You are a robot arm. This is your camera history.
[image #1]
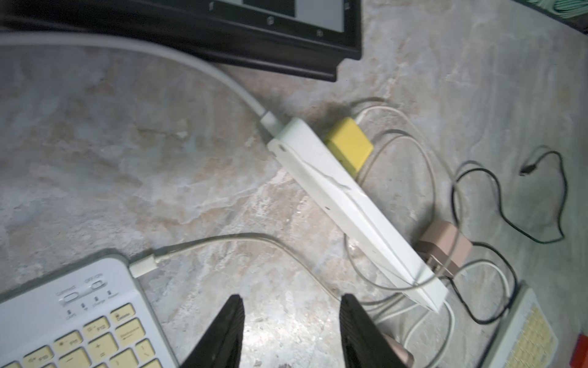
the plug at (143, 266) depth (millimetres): 158
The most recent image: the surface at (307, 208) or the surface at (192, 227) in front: surface at (192, 227)
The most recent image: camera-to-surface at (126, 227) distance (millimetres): 157
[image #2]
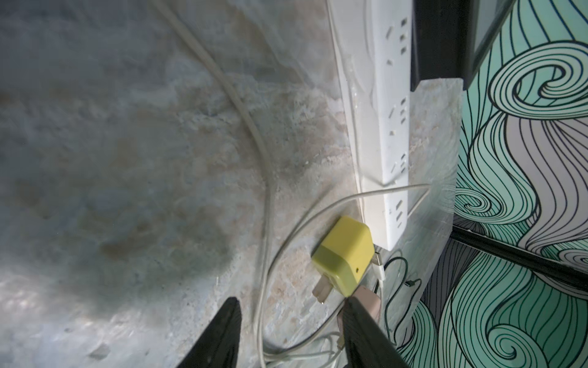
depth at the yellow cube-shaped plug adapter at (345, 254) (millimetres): 150
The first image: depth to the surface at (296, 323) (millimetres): 204
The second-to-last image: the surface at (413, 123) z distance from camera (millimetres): 251
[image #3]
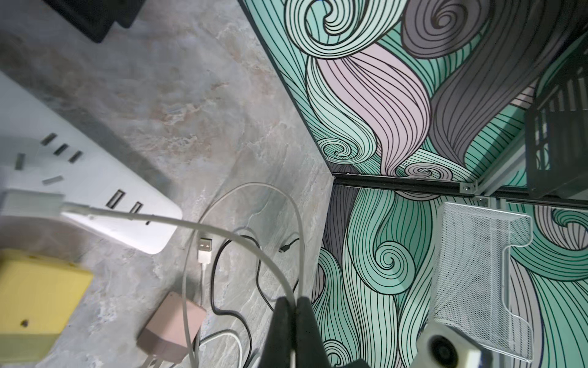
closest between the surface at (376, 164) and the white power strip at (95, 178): white power strip at (95, 178)
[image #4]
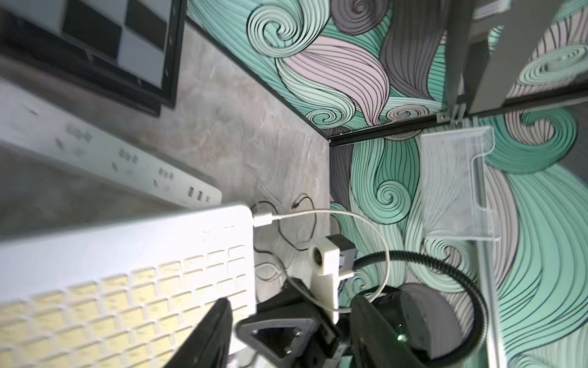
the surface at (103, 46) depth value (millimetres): 201
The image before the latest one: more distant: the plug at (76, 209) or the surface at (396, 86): surface at (396, 86)
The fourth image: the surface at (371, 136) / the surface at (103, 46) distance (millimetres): 723
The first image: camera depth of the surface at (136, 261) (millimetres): 159
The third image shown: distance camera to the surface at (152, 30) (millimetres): 170
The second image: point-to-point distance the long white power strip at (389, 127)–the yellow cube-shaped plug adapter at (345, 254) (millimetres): 88
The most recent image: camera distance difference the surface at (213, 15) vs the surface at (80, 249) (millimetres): 214
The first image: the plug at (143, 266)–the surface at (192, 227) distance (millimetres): 43
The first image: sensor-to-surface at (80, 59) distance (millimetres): 147
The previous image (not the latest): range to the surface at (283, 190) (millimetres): 387
